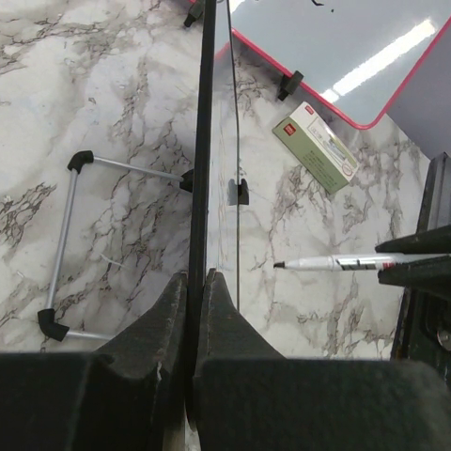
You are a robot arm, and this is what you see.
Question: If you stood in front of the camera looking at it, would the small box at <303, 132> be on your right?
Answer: no

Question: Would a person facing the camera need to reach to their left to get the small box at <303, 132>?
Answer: yes

